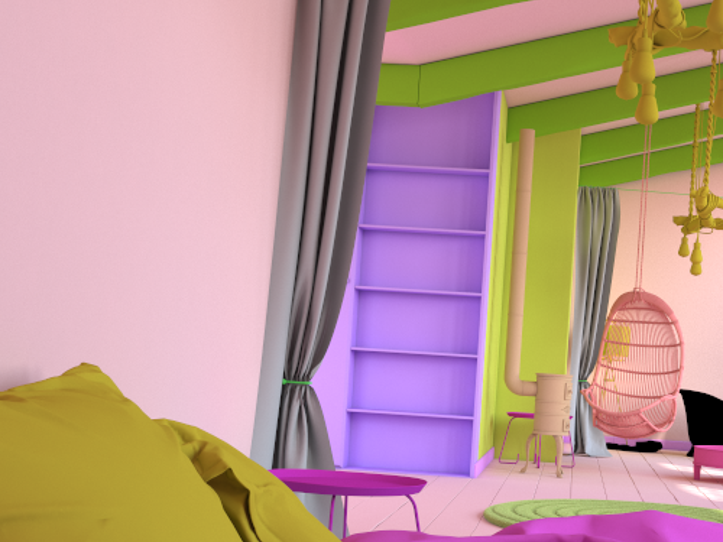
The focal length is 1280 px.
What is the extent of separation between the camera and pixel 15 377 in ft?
9.60

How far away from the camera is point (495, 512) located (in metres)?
7.09

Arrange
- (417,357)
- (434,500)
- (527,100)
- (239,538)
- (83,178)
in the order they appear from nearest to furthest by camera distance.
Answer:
(239,538) < (83,178) < (434,500) < (417,357) < (527,100)

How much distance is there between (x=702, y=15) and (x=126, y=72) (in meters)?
6.17

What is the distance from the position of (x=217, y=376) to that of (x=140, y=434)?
81.5 inches

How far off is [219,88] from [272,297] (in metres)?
1.08

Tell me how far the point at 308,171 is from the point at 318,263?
17.7 inches

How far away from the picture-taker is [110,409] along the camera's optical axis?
8.19ft

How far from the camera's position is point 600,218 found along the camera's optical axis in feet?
43.0

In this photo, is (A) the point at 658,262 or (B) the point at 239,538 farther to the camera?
(A) the point at 658,262

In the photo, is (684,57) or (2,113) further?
(684,57)

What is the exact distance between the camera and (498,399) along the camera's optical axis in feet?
38.7

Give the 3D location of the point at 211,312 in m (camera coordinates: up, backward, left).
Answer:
(-0.14, -4.41, 0.50)

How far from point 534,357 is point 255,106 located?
24.1 feet

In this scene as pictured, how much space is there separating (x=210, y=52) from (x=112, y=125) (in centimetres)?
90

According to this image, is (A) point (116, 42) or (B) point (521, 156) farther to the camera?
(B) point (521, 156)

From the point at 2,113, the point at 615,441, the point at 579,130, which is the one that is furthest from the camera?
the point at 615,441

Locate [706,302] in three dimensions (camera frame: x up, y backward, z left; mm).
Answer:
(-361, -14704, -4028)

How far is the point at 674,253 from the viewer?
48.6ft

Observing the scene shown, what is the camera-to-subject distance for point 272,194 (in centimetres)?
516

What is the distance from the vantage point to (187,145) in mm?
4061

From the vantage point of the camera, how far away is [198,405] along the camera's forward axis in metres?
4.31

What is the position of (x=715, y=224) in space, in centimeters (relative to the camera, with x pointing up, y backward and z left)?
(40, -1075, -301)
